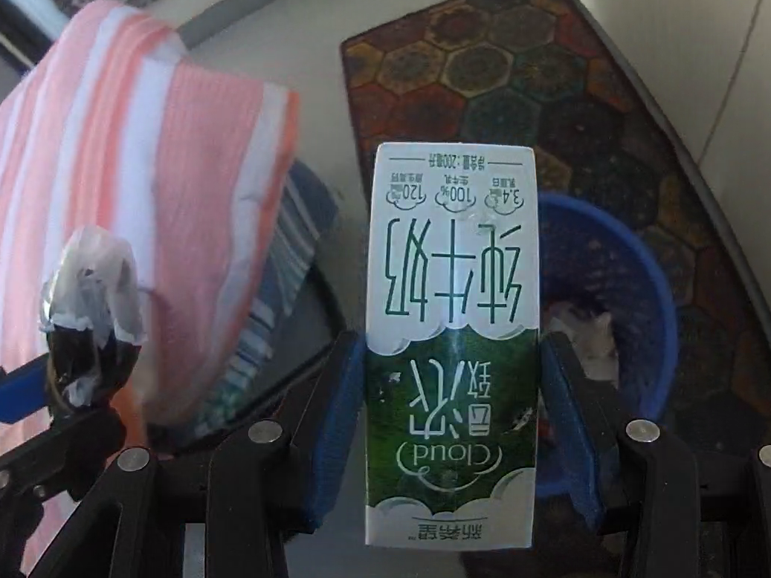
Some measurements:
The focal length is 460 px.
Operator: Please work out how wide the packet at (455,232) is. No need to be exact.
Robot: 2 inches
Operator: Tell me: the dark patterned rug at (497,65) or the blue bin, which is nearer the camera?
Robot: the blue bin
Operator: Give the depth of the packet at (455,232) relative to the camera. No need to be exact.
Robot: 5 inches
